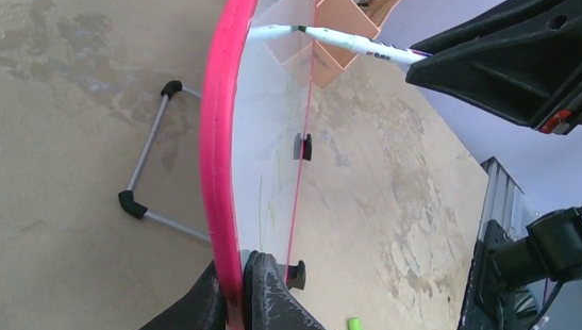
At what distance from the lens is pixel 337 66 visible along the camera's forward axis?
2.004ft

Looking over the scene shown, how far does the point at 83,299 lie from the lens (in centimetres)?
29.1

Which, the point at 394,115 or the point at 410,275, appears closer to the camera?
the point at 410,275

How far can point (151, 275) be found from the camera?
0.332m

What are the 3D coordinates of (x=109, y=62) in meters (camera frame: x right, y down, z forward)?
(-0.164, -0.092, 0.408)

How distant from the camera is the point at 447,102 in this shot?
0.902 metres

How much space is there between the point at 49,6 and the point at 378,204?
0.416 m

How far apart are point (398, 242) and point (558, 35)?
0.362 m

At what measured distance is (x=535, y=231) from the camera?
622 millimetres

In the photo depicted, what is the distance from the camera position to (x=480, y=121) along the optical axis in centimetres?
89.6

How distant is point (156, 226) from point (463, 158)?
0.638 metres

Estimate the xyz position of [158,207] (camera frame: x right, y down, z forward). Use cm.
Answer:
(-10.9, 3.4, 36.6)

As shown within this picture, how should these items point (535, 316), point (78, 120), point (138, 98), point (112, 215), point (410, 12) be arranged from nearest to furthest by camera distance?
point (112, 215), point (78, 120), point (138, 98), point (535, 316), point (410, 12)

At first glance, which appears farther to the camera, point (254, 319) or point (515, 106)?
point (515, 106)

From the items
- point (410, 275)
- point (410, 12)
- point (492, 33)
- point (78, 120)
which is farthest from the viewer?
point (410, 12)

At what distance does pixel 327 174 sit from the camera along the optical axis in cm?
54.1

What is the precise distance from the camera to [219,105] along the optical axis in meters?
0.095

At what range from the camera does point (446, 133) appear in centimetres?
84.4

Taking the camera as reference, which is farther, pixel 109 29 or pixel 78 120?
pixel 109 29

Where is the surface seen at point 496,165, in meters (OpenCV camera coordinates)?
(0.398, 0.002, 0.907)

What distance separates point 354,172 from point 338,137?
2.01 inches

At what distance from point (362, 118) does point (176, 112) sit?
12.45 inches

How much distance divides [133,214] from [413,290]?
0.348 meters
